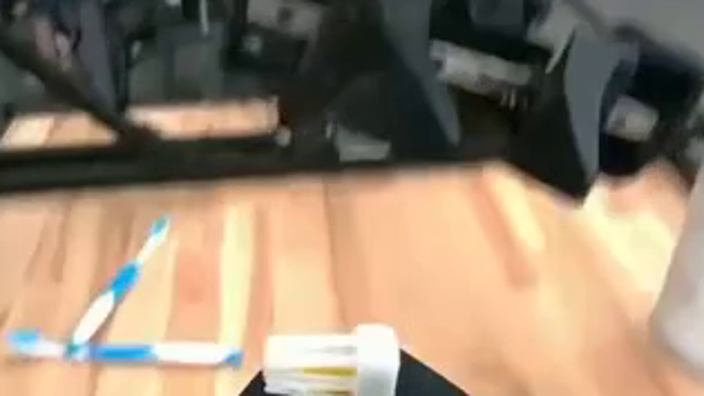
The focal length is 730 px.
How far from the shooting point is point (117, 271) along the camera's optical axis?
2.046 feet

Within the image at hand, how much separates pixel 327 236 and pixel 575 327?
9.03 inches

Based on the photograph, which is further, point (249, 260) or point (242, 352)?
point (249, 260)

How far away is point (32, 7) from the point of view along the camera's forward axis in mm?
1747

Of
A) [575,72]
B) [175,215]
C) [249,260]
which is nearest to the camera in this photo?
[575,72]

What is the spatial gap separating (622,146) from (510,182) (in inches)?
17.58

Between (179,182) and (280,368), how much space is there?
689 mm

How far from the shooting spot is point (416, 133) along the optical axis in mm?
234

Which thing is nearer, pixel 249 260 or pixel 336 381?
pixel 336 381

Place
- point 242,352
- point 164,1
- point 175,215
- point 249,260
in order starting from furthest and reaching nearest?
point 164,1, point 175,215, point 249,260, point 242,352

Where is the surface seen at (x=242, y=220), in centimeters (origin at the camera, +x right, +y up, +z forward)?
(-10.7, -2.2, 69.4)

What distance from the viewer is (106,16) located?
5.625 feet

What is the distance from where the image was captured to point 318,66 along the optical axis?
27.1 centimetres

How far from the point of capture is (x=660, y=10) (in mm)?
3451

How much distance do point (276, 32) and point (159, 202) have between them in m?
0.48

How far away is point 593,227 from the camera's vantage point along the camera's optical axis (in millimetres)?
685

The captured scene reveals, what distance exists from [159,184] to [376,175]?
0.23 m

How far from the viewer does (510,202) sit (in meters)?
0.72

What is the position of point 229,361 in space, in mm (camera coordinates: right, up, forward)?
(-93, -123, 532)

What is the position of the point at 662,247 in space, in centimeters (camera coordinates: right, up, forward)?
(26.9, -4.4, 65.7)

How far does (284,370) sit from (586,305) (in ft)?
1.78

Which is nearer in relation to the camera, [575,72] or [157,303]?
[575,72]

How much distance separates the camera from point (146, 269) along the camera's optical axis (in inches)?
24.74
